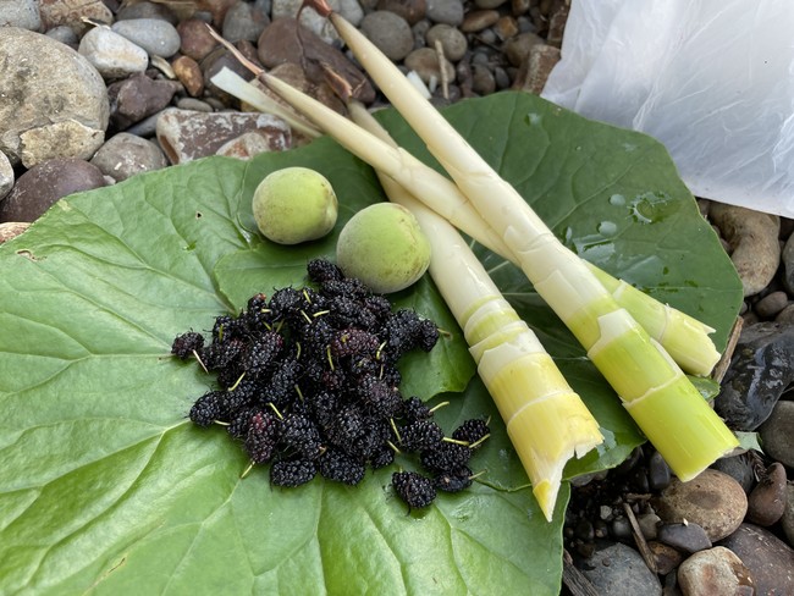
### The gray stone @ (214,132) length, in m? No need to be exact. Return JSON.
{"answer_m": 0.07}

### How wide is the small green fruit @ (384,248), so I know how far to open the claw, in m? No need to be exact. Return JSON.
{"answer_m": 0.04}

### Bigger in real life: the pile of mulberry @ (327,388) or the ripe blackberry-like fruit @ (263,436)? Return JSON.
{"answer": "pile of mulberry"}

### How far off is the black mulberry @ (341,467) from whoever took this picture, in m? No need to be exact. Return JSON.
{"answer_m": 0.44}

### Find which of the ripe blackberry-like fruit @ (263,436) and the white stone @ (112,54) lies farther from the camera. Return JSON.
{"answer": "white stone"}

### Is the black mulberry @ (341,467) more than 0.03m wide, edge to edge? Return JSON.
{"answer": false}

